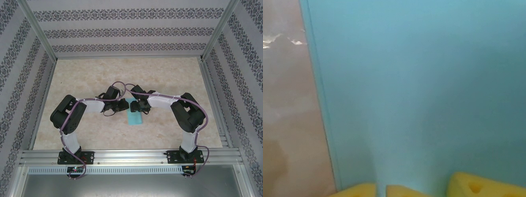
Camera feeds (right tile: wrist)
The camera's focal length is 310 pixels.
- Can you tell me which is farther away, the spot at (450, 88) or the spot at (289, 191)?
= spot at (450, 88)
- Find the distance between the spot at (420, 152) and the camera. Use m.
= 0.103
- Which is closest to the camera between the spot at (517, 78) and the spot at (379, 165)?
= spot at (379, 165)
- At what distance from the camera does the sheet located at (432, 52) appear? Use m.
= 0.098
